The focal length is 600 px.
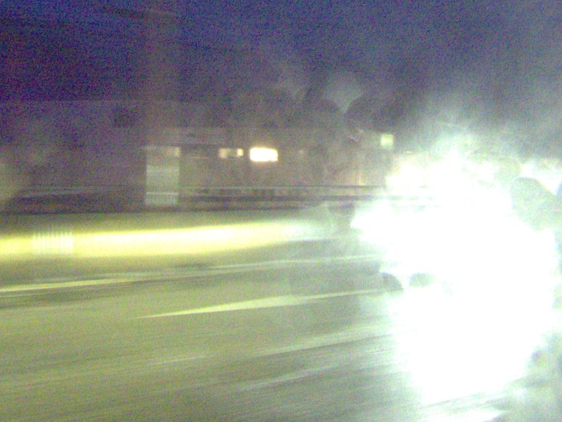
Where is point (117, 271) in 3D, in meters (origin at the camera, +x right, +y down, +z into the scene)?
(-2.09, 0.74, 7.68)

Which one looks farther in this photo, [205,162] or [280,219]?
[205,162]

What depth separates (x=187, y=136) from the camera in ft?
209

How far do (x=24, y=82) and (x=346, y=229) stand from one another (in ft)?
43.5

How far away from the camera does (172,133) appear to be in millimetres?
8590

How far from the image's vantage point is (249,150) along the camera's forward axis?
197 feet

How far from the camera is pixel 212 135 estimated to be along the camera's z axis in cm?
6211

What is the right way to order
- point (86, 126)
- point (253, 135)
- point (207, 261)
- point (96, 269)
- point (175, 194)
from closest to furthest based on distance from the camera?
1. point (96, 269)
2. point (207, 261)
3. point (175, 194)
4. point (253, 135)
5. point (86, 126)

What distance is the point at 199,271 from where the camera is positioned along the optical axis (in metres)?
8.26

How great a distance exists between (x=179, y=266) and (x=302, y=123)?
49.7m

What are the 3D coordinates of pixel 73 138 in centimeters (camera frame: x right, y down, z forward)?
(-2521, -851, 7185)

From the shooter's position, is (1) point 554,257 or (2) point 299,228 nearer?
(1) point 554,257

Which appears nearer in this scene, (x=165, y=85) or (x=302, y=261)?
(x=165, y=85)

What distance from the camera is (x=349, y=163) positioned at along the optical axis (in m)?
55.1

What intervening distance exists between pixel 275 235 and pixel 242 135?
51933mm

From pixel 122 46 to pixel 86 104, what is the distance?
2623 inches

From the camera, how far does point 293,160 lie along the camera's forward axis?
190ft

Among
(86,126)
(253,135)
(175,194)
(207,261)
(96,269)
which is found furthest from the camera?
(86,126)

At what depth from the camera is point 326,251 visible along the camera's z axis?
9.44 m

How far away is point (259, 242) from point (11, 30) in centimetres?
1349

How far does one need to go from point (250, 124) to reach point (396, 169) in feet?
52.3

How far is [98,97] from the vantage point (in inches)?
2740

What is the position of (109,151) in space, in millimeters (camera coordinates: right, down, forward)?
(-20061, -6694, 69418)
